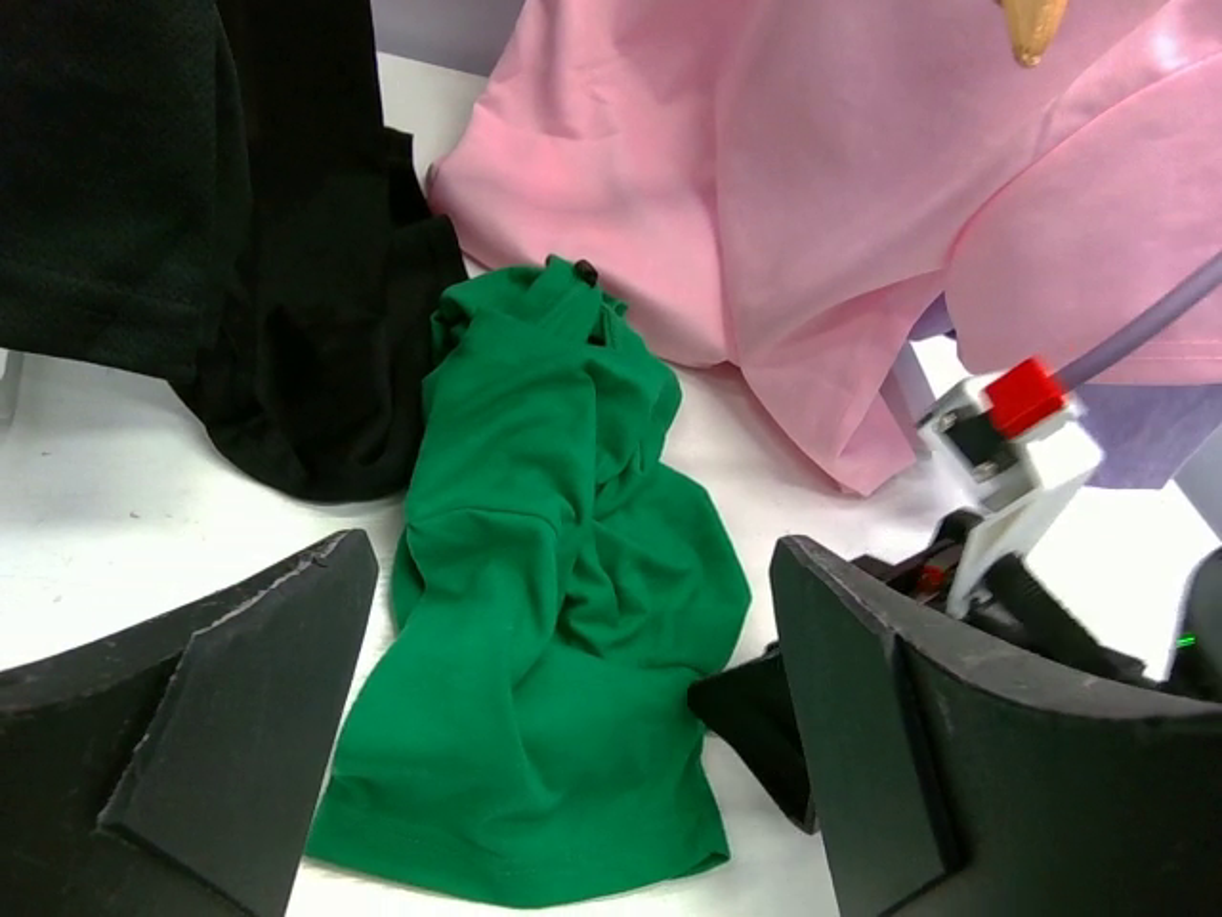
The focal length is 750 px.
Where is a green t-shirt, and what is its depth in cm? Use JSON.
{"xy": [520, 768], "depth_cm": 27.0}
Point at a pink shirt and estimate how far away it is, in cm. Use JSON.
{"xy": [778, 172], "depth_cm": 44.2}
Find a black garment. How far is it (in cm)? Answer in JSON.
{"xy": [222, 234], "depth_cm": 17.6}
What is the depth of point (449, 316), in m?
0.383
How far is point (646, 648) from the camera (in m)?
0.330
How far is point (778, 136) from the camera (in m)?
0.440
